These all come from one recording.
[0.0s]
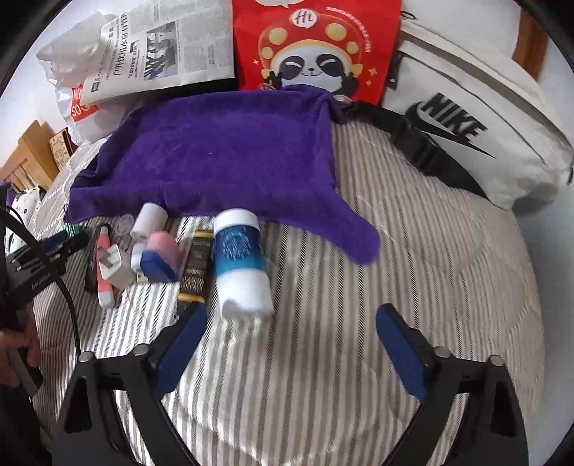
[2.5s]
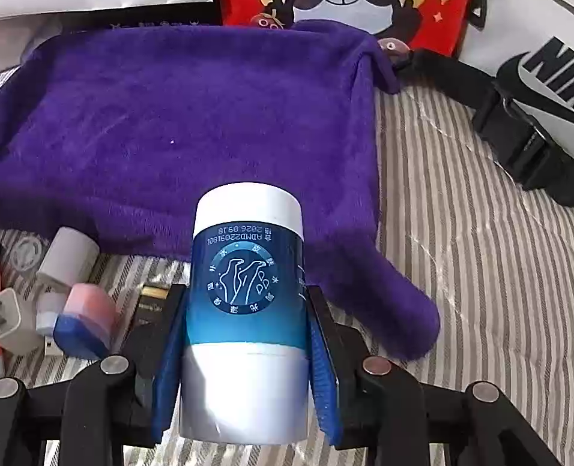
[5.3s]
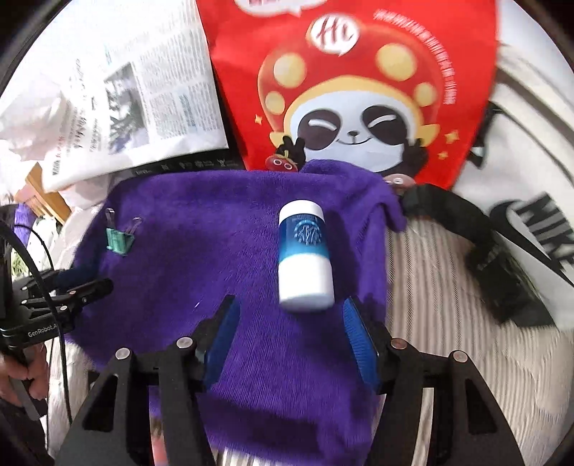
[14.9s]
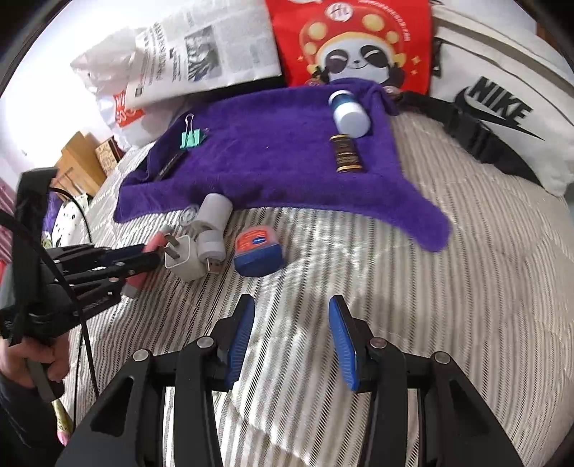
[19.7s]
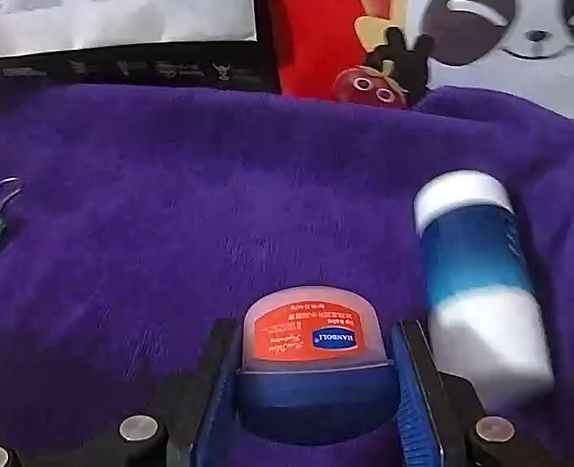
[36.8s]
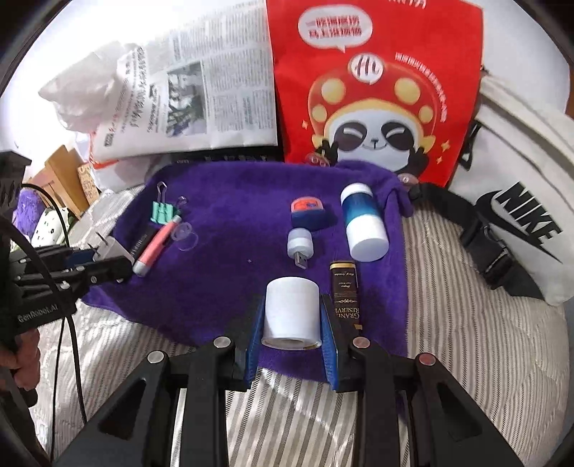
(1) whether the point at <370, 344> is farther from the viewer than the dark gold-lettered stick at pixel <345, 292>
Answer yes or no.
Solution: No.
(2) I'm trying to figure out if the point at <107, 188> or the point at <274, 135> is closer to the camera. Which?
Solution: point at <274, 135>
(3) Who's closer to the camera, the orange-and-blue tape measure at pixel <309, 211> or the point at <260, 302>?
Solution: point at <260, 302>
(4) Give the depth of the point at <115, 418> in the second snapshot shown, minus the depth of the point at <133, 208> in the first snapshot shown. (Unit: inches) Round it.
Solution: -5
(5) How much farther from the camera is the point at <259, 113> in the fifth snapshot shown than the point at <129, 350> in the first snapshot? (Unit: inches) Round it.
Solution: 3
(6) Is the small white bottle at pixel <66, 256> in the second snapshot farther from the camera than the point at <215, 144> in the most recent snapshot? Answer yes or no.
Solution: No.
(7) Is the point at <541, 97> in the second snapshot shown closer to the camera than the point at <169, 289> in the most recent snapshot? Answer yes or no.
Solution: No.
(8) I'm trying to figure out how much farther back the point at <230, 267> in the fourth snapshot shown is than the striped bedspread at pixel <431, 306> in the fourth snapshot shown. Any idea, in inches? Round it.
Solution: 2
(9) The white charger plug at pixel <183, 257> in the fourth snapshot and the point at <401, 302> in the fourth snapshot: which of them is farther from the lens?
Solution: white charger plug at pixel <183, 257> in the fourth snapshot
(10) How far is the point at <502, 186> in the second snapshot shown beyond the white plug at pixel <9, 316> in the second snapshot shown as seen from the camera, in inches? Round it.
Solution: 3
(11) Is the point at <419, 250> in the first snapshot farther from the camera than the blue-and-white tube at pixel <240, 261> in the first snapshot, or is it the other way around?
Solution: point at <419, 250> in the first snapshot
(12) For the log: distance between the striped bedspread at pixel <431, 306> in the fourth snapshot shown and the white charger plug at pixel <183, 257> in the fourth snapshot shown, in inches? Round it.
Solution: 7
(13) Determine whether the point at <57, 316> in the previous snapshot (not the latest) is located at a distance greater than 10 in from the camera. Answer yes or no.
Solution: No.
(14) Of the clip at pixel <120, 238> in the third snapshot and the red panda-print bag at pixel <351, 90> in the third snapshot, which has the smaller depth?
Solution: red panda-print bag
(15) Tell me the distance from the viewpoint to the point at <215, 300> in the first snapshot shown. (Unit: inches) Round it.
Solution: 6
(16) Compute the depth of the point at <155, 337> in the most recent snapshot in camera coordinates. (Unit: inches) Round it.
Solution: 7
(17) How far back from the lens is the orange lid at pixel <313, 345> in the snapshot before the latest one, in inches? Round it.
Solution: 4
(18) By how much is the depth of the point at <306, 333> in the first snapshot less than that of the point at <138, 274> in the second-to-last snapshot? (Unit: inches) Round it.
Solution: 2
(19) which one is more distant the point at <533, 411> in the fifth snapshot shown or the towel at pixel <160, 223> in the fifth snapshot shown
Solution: towel at pixel <160, 223> in the fifth snapshot shown
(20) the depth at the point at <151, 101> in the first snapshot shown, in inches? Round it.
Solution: 11
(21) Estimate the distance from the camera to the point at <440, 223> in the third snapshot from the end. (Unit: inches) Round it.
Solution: 5
